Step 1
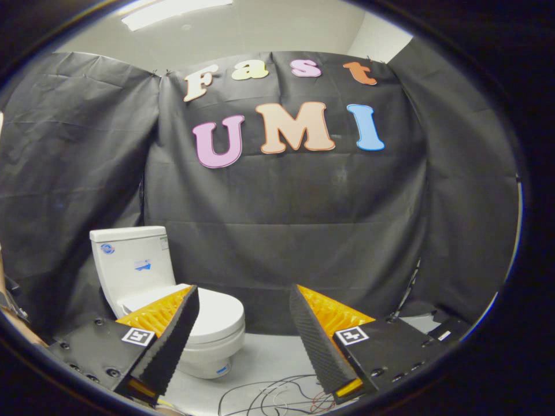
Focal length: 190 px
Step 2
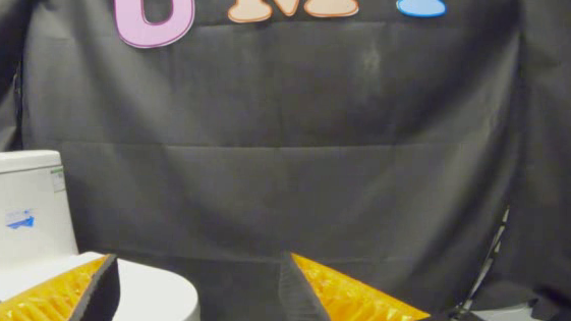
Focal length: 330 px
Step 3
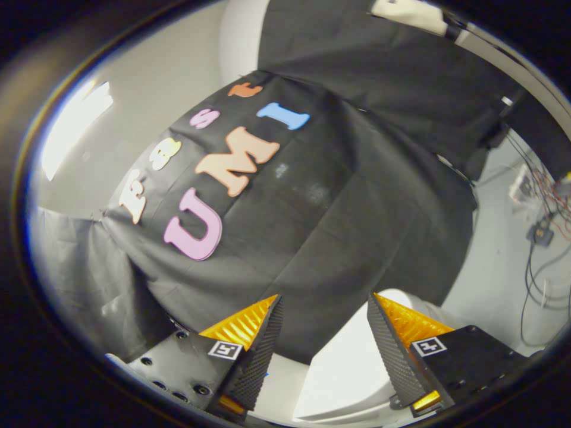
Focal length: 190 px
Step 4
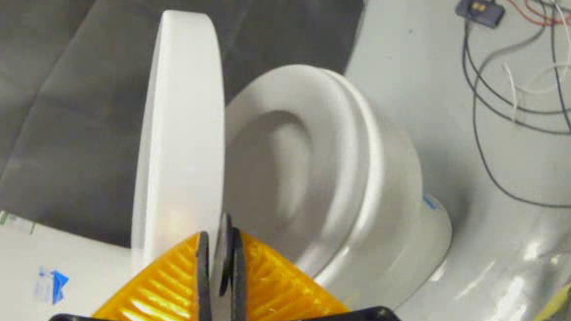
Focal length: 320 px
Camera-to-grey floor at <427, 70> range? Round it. Roughly 59 centimetres.
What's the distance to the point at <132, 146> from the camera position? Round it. Roughly 63 centimetres.
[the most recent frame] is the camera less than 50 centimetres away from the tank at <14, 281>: Yes.
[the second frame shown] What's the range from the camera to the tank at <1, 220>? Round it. Roughly 48 centimetres.
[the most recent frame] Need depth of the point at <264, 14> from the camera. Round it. Roughly 71 centimetres.
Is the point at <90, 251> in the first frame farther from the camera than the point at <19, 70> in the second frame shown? No.
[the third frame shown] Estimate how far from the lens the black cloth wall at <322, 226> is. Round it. Roughly 71 centimetres.
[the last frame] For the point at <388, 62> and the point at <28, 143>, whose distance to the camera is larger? The point at <388, 62>.
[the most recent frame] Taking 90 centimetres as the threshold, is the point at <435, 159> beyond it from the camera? No.
